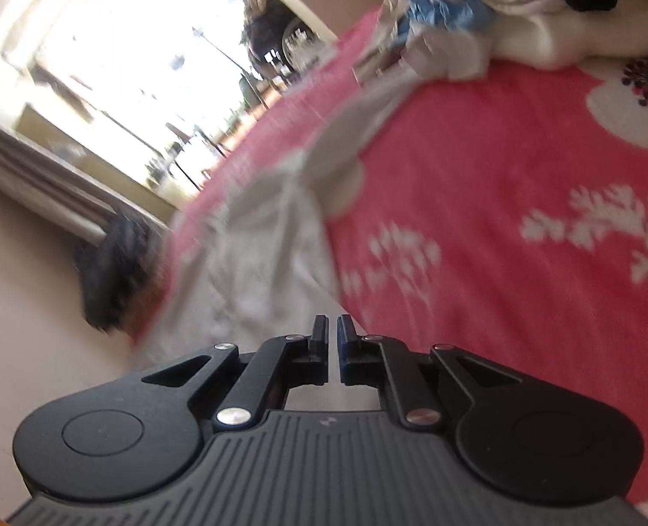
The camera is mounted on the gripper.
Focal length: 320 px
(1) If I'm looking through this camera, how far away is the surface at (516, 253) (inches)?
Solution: 7.3
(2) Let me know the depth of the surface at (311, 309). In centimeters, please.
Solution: 28.4
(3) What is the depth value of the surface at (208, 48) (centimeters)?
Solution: 254.8
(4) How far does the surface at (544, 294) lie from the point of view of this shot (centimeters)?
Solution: 15.9
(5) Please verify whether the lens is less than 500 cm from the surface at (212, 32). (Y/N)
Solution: Y
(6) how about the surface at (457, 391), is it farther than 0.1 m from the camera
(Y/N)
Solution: N
